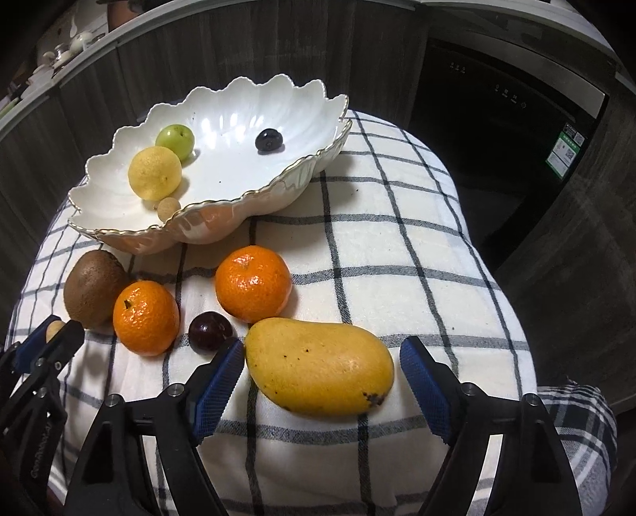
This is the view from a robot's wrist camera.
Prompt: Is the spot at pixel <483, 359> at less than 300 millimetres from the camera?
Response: Yes.

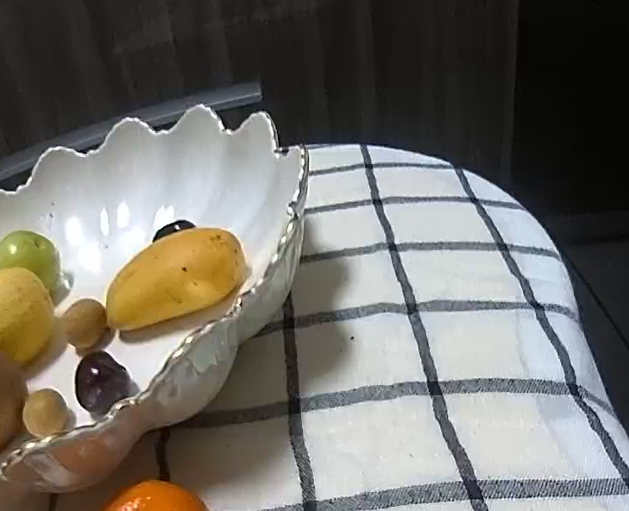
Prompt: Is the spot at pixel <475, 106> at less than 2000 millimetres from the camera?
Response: Yes.

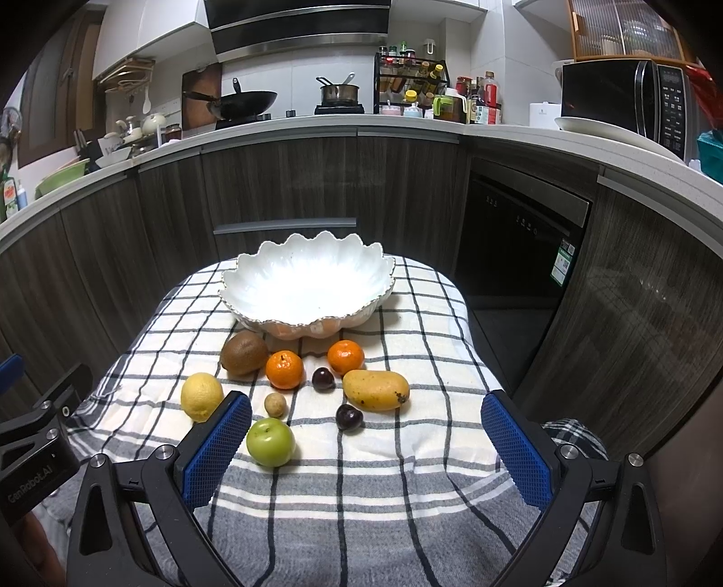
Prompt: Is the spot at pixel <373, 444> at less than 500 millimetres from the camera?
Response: Yes.

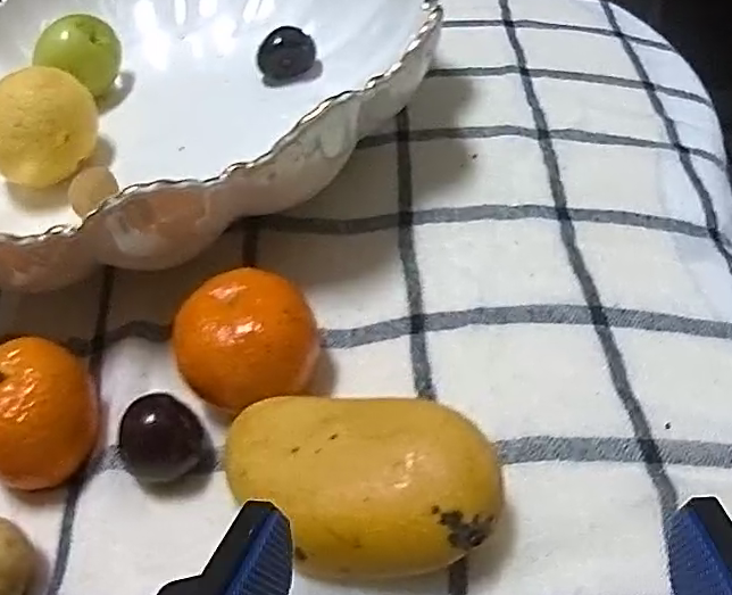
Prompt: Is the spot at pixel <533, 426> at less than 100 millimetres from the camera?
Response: No.

